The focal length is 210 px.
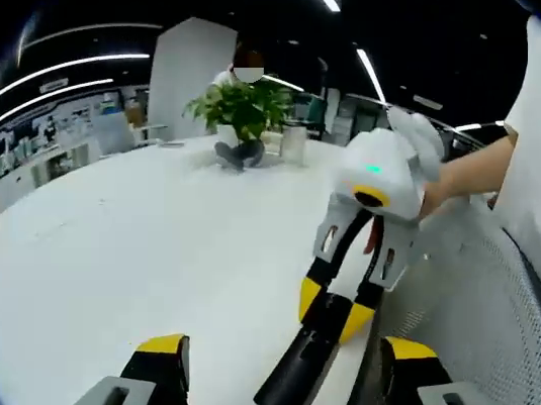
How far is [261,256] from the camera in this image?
0.31 metres

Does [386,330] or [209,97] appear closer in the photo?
[386,330]

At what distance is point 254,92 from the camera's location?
65.1 centimetres

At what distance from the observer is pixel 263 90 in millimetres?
675

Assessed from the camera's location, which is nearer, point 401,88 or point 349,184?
point 349,184

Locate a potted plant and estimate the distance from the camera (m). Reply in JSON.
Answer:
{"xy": [241, 110], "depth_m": 0.662}

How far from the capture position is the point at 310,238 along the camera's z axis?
0.37m

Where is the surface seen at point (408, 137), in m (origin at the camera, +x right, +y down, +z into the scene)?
(0.096, -0.050, 0.125)

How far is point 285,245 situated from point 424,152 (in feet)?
0.85

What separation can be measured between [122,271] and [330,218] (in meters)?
0.29

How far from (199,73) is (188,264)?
105.57 inches

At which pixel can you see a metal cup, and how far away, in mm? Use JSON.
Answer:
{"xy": [293, 142], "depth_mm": 755}

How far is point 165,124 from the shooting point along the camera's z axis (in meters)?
2.38

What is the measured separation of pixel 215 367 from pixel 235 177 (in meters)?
0.51

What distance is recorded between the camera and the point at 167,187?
0.52 meters

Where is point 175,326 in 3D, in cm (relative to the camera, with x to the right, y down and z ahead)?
(-10.6, 12.9, 18.6)

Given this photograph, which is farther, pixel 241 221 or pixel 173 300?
pixel 241 221

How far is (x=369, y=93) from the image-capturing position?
12.874 ft

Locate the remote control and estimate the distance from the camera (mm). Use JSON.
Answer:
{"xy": [293, 372], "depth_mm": 147}

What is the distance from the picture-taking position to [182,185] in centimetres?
53.6
